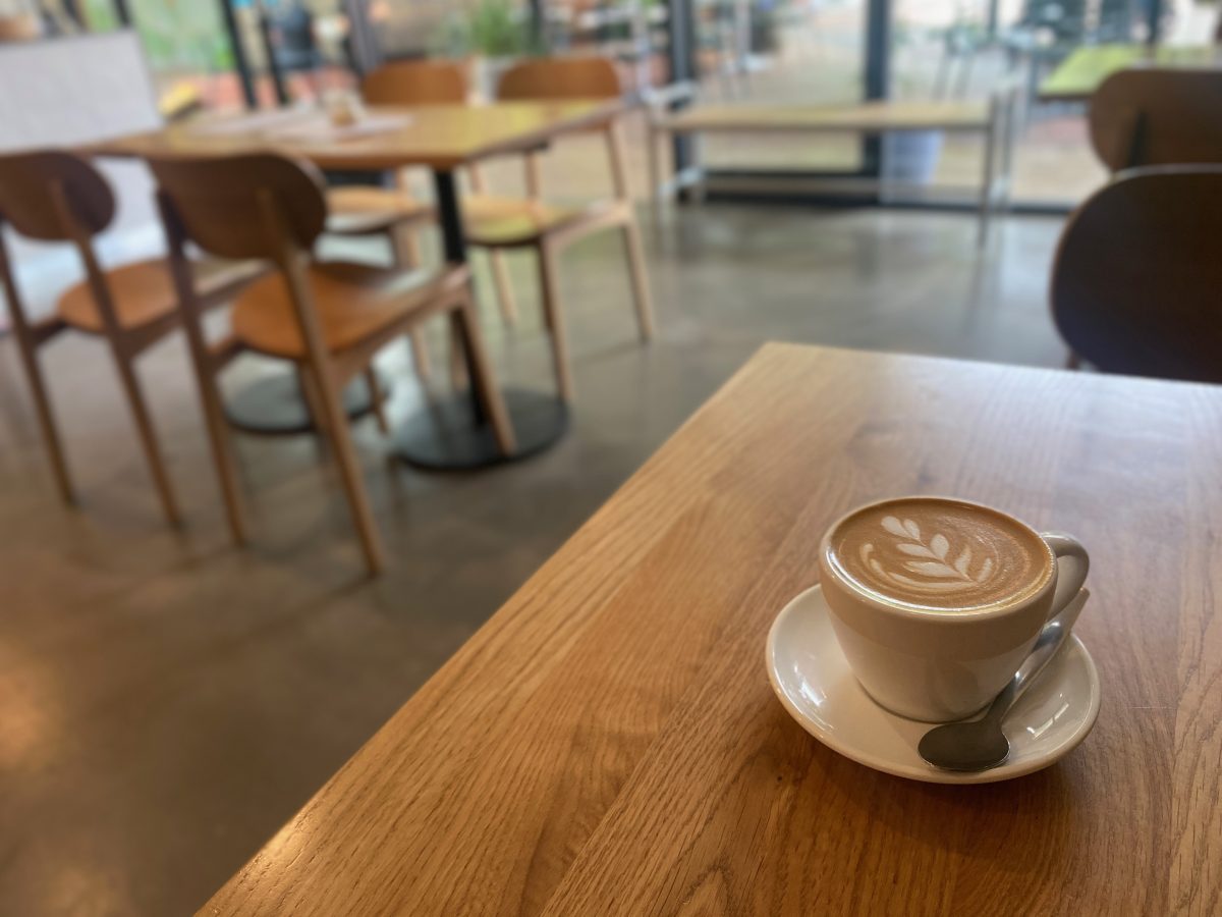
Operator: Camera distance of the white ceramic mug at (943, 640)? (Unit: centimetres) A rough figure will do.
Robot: 58 cm.
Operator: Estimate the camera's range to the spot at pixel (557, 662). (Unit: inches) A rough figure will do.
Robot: 26 in.
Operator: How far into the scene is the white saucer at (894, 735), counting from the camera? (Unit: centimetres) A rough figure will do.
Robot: 61 cm.
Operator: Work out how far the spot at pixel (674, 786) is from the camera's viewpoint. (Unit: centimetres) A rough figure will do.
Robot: 60 cm.
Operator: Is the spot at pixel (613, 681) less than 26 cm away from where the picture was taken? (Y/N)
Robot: N.
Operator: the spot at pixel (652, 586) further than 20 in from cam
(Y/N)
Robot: Y.
